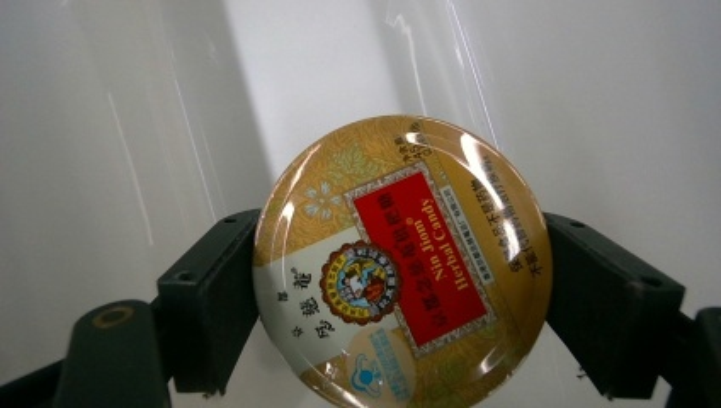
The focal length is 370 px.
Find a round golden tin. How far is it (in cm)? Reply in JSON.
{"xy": [402, 260], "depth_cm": 8.0}
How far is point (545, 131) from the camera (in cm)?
20.5
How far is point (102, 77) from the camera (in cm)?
18.5
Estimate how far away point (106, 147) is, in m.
0.184
